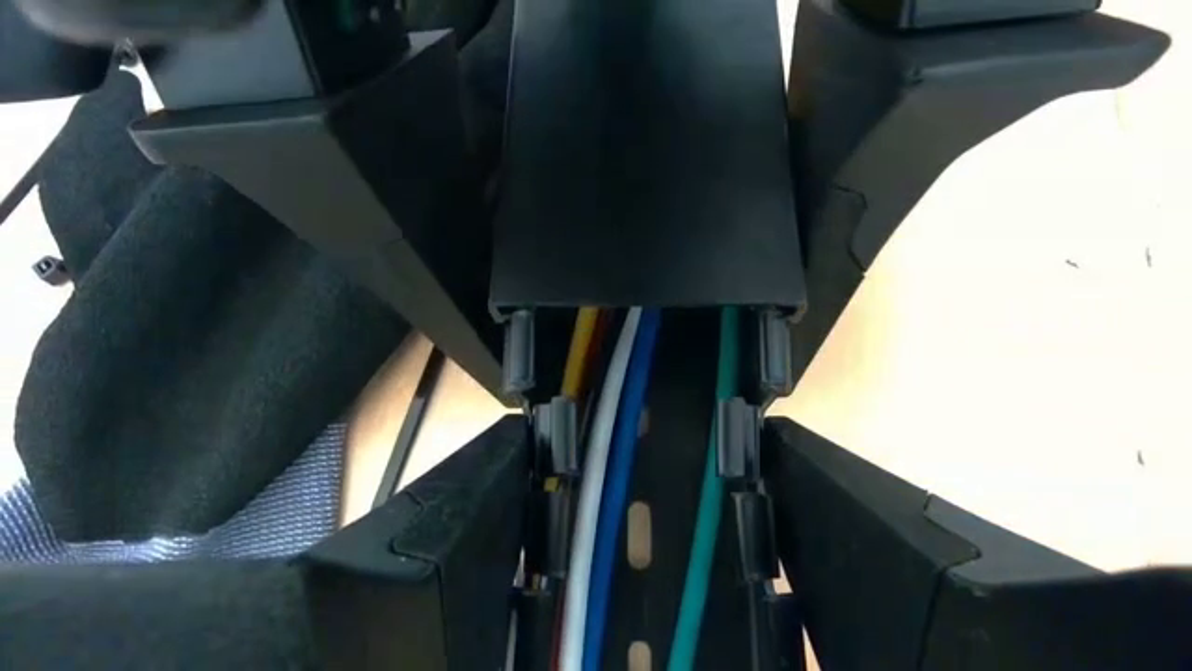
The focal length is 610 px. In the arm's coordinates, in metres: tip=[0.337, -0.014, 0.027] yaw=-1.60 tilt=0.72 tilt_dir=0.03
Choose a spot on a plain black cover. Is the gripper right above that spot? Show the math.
Plain black cover: at (643, 168)
Going straight down, the gripper lands at: (654, 462)
Gap right in the image ≈ -0.001 m
Gap up in the image ≈ 0.042 m
Image right, in the arm's axes = (cos(yaw), sin(yaw)) = (cos(-1.60), sin(-1.60)) = (-0.029, -1.000)
Image up, in the arm's axes = (-sin(yaw), cos(yaw)) = (1.000, -0.029)
Move = gap right · image right + gap up · image up = -0.001 · (-0.029, -1.000) + 0.042 · (1.000, -0.029) = (0.042, 0.000) m
Target = tip + move = (0.337, -0.014) + (0.042, 0.000) = (0.379, -0.014) m
Length of the move = √(0.042² + 0.000²) = 0.042 m
Lined up (within 0.02 m)? 0.042 ≥ 0.02, so no
